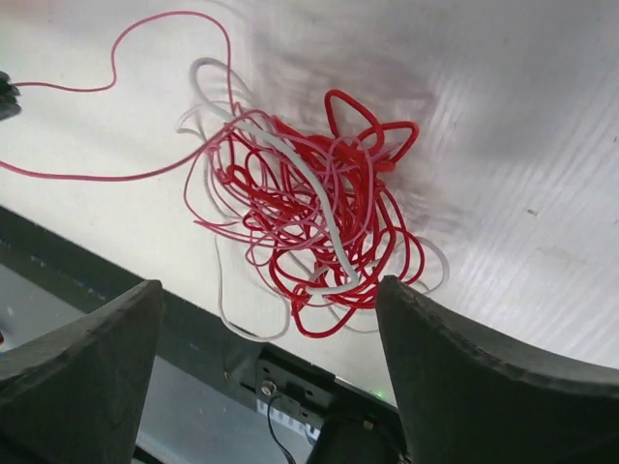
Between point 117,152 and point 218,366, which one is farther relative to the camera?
point 218,366

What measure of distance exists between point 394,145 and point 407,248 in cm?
5.5

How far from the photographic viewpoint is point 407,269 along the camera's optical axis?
0.724 ft

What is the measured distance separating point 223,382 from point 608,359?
32.2cm

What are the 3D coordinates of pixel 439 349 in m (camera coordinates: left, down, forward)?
(-0.029, 0.026, 0.096)

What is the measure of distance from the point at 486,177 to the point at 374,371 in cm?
16.7

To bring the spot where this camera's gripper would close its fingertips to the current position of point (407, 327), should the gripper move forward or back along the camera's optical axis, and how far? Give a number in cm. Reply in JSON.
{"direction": "back", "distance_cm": 3.1}

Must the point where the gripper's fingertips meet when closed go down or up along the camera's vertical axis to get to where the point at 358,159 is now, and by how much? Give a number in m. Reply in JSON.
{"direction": "up", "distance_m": 0.048}

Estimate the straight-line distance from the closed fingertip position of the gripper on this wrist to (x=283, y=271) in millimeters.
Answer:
119

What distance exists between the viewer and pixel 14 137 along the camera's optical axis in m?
0.315

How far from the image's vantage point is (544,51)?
144 mm

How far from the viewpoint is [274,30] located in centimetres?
17.6

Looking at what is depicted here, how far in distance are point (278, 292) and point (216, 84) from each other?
0.140 m

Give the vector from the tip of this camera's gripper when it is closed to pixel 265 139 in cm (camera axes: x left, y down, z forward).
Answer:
(0.5, -6.1, 4.4)

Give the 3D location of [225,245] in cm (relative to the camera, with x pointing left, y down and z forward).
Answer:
(5.8, 0.8, 27.9)

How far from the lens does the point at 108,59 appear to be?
8.81 inches

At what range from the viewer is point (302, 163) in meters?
0.175

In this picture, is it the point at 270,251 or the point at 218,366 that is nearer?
the point at 270,251

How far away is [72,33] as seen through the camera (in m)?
0.223

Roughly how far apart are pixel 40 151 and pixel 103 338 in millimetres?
291

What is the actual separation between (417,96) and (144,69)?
145 millimetres

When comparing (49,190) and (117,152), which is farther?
(49,190)

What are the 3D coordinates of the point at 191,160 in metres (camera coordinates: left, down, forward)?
(0.072, -0.043, 0.244)

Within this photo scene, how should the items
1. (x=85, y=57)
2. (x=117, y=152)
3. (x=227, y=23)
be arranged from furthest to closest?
(x=117, y=152)
(x=85, y=57)
(x=227, y=23)

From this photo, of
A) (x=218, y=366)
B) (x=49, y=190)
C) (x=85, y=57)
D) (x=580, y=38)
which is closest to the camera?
(x=580, y=38)

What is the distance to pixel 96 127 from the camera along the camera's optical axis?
26.3 centimetres

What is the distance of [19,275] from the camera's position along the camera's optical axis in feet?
1.656
